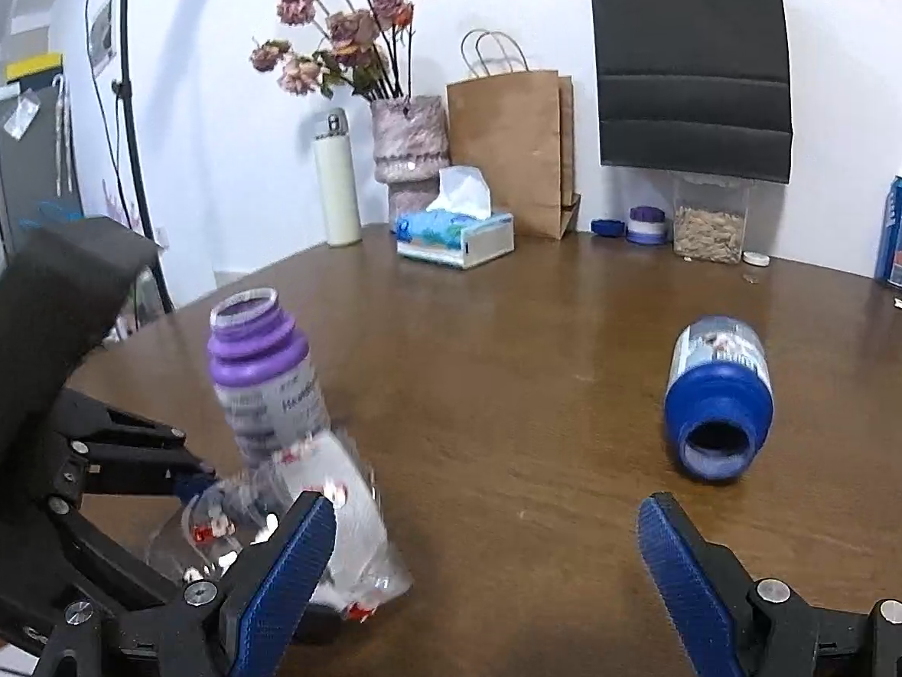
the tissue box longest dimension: 16.0 cm
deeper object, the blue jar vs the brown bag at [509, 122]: The brown bag
